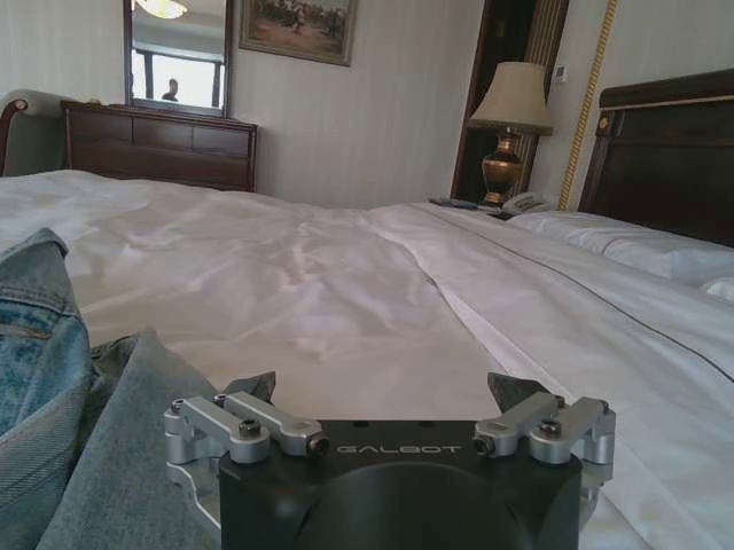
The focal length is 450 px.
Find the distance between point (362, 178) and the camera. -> Estimated at 359.3 centimeters.
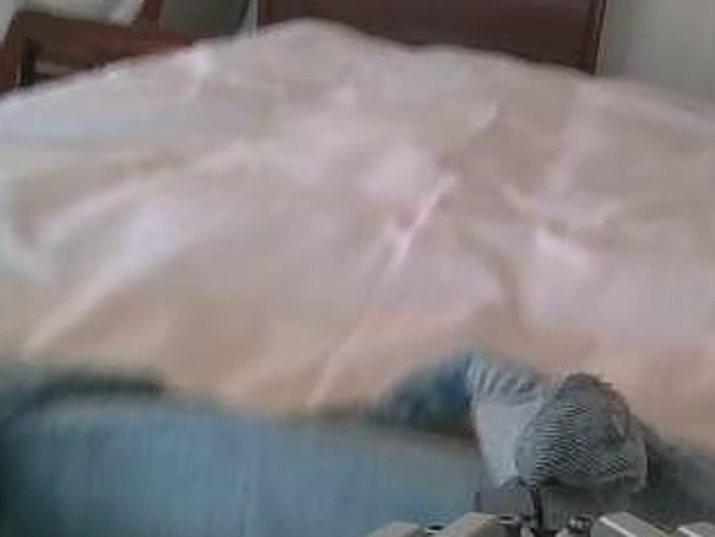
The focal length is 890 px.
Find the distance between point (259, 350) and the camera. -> Estimated at 49.1 centimeters.
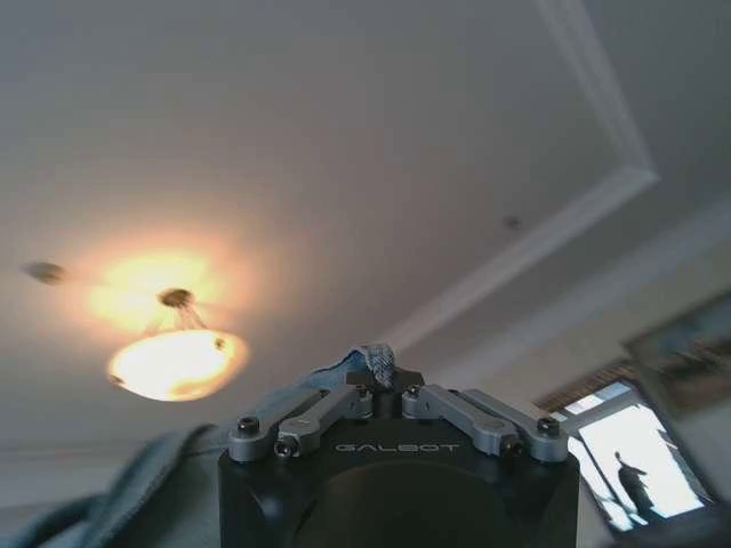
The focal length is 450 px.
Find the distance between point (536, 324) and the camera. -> Estimated at 322.2 centimeters.
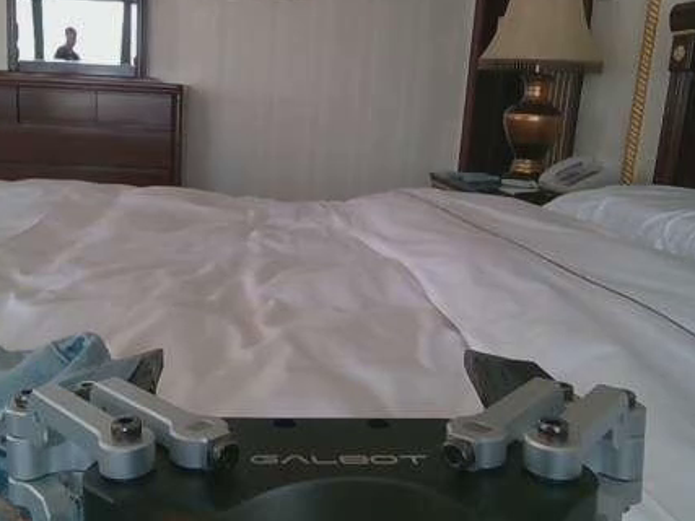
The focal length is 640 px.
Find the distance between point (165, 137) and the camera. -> Estimated at 295.6 centimeters.
